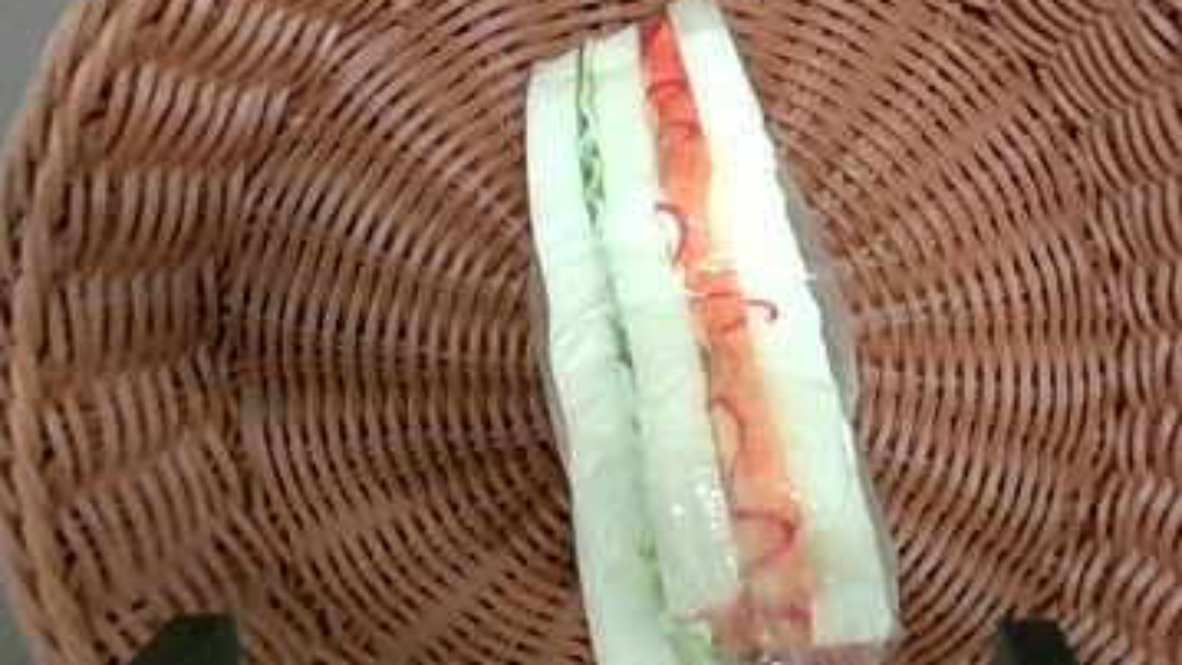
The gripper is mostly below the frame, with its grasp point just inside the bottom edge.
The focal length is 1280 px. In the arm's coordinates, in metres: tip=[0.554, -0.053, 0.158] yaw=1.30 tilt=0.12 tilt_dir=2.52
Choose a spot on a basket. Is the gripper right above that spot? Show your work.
Basket: at (261, 393)
Going straight down, the gripper lands at: (631, 549)
Offset right in the picture ≈ -0.091 m
Offset up in the picture ≈ 0.008 m
Picture right, in the arm's axes = (cos(yaw), sin(yaw)) = (cos(1.30), sin(1.30)) = (0.267, 0.964)
Picture up, in the arm's axes = (-sin(yaw), cos(yaw)) = (-0.964, 0.267)
Move = offset right × picture right + offset up × picture up = -0.091 × (0.267, 0.964) + 0.008 × (-0.964, 0.267) = (-0.032, -0.086) m
New position = tip + move = (0.554, -0.053) + (-0.032, -0.086) = (0.522, -0.139) m
Distance to move = √((-0.032)² + (-0.086)²) = 0.092 m
Lined up (within 0.02 m)? 0.092 ≥ 0.02, so no
